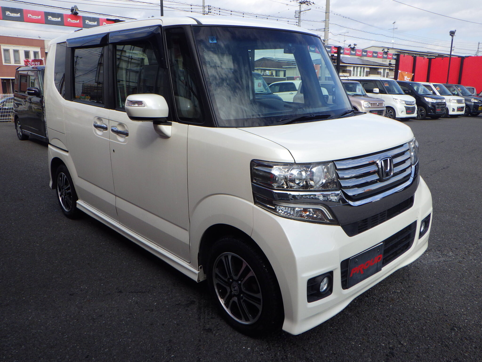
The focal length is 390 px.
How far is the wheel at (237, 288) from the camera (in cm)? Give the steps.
Endpoints: (223, 253), (251, 323)
True size ≈ 42.0 cm
Apparent size = √((251 − 223)² + (323 − 253)²) = 75 px
Distance = focal length × true size / apparent size = 390 × 42.0 / 75 = 218.4 cm
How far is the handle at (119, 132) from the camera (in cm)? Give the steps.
Endpoints: (110, 129), (128, 134)
True size ≈ 13.4 cm
Apparent size = √((128 − 110)² + (134 − 129)²) = 19 px
Distance = focal length × true size / apparent size = 390 × 13.4 / 19 = 275.1 cm
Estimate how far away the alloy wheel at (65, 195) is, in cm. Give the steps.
Endpoints: (61, 172), (67, 212)
True size ≈ 40.7 cm
Apparent size = √((67 − 61)² + (212 − 172)²) = 40 px
Distance = focal length × true size / apparent size = 390 × 40.7 / 40 = 396.8 cm
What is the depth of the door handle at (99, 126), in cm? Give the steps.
Endpoints: (93, 124), (107, 128)
True size ≈ 11.2 cm
Apparent size = √((107 − 93)² + (128 − 124)²) = 15 px
Distance = focal length × true size / apparent size = 390 × 11.2 / 15 = 291.2 cm
